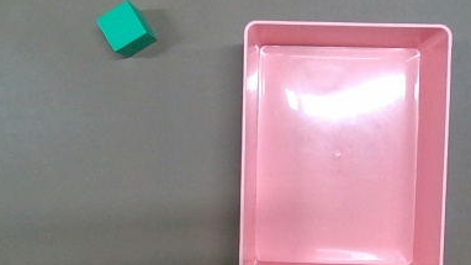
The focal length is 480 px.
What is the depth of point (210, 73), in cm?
65.9
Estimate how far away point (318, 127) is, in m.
0.66
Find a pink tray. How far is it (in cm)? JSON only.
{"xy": [347, 100], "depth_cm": 65.6}
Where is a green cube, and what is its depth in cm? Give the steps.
Position in the image: (127, 32)
Endpoints: (112, 8), (140, 51)
Size in pixels = sqrt((140 - 112)**2 + (51 - 8)**2) = 51 px
True size ~ 6.4 cm
Distance = focal length * true size / size in pixels = 480 * 6.4 / 51 = 60.2 cm
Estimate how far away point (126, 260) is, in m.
0.67
